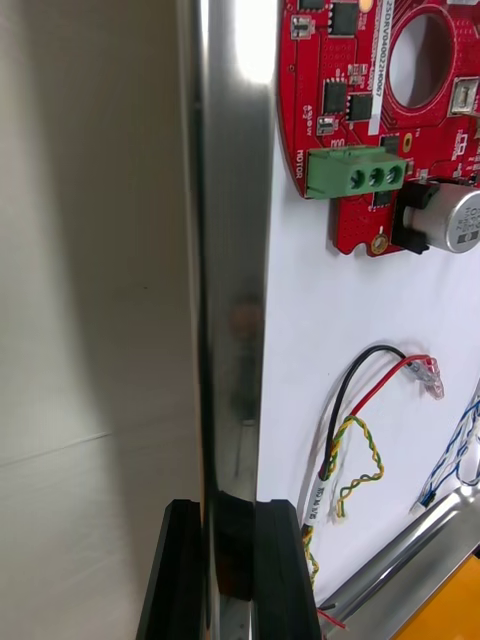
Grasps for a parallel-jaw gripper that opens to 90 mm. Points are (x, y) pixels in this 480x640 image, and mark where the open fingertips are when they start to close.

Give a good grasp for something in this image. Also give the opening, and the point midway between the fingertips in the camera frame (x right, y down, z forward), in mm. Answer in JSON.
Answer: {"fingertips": [[352, 231], [371, 111]], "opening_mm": 37, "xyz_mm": [42, -46, 126]}

